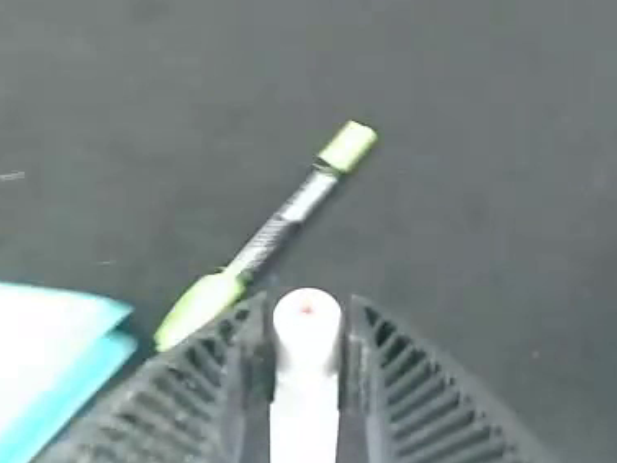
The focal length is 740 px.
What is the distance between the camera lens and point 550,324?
337 mm

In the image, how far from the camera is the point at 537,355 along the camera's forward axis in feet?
1.10

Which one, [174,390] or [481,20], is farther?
[481,20]

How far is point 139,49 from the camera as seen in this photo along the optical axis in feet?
1.21

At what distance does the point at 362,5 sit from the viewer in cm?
37.3

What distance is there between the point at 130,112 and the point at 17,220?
0.07 m

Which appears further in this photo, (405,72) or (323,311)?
(405,72)

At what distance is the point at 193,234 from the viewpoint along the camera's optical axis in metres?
0.35

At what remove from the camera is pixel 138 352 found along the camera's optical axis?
0.34 m

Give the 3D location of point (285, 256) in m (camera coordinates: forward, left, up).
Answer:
(0.346, 0.011, -0.011)

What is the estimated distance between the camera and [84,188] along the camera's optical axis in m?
0.35

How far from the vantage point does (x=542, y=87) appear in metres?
0.36

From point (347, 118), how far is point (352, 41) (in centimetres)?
4.1

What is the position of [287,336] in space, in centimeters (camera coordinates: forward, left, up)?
(12.3, 0.3, -1.7)

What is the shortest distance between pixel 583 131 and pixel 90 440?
320 mm

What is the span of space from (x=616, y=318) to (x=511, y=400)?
0.06 meters

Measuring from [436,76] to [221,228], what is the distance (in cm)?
13.0

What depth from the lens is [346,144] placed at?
35.7cm

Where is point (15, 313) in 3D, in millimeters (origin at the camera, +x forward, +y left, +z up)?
(322, 122, -34)

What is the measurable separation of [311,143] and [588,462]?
194 millimetres

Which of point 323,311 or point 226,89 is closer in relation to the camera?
point 323,311
